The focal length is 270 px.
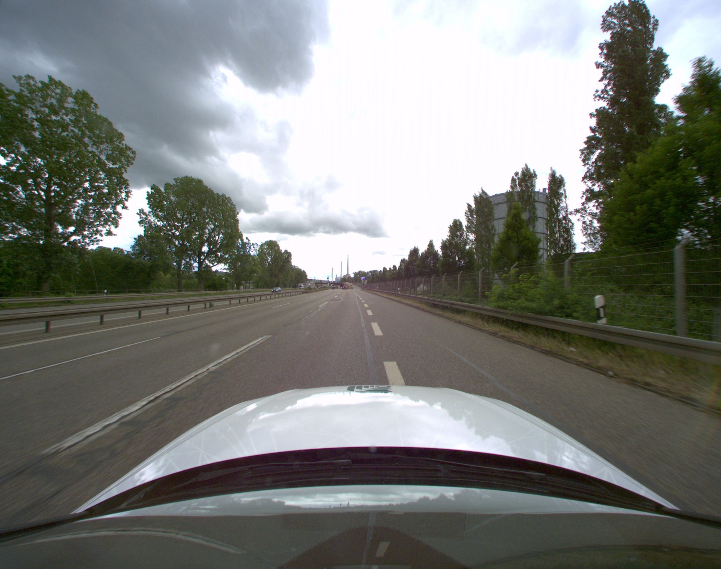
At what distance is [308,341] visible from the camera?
7437 mm

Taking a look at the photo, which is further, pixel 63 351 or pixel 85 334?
pixel 85 334

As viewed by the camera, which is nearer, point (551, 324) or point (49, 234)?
point (551, 324)

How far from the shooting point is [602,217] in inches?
323

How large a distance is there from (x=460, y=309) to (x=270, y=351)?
30.1 feet

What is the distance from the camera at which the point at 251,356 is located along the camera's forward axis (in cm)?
591

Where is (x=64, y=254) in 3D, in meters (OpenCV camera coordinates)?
(-31.61, -2.99, 28.33)

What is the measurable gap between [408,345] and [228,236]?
6541 centimetres

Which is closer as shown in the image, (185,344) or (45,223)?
(185,344)

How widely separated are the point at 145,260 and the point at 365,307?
1672 inches

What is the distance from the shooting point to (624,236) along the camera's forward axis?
741 centimetres

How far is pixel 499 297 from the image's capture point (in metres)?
8.87

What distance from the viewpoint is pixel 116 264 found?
146ft

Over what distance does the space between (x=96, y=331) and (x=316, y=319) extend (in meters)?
7.98

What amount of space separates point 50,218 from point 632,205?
4552cm

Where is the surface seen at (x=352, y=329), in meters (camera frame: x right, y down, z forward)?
(-0.46, 1.63, 9.47)

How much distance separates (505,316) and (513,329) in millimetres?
516

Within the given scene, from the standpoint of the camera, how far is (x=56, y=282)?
110ft

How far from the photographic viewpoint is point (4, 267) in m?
25.4

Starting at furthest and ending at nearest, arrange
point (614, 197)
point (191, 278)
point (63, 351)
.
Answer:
point (191, 278) > point (614, 197) > point (63, 351)

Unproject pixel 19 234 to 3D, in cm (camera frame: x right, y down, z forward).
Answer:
(-3356, -461, 2612)

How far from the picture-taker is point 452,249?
2176 cm

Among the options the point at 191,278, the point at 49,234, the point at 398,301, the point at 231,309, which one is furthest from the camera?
the point at 191,278
